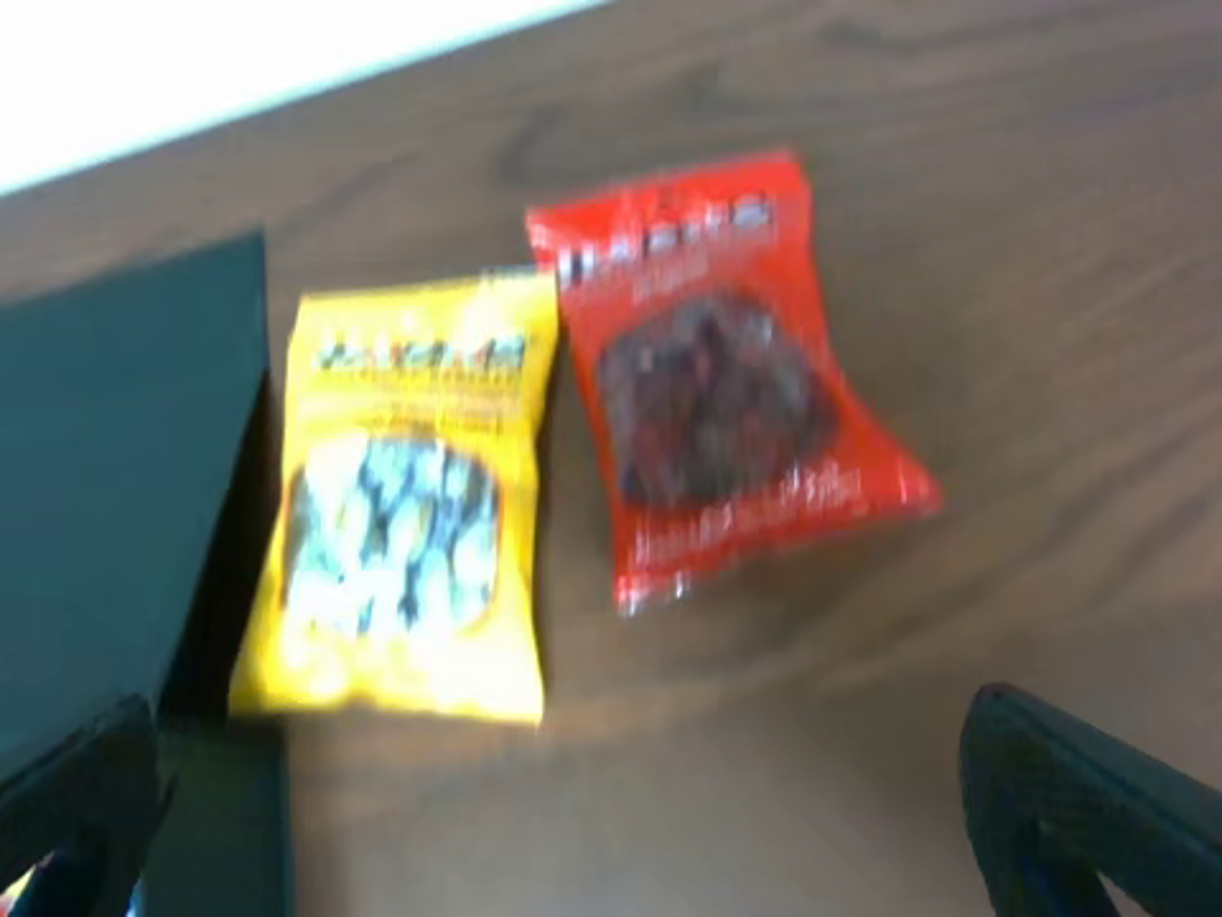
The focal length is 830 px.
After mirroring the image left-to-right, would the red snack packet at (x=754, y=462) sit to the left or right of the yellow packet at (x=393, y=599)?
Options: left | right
left
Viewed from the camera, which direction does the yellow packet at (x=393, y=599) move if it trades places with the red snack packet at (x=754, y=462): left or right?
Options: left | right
right
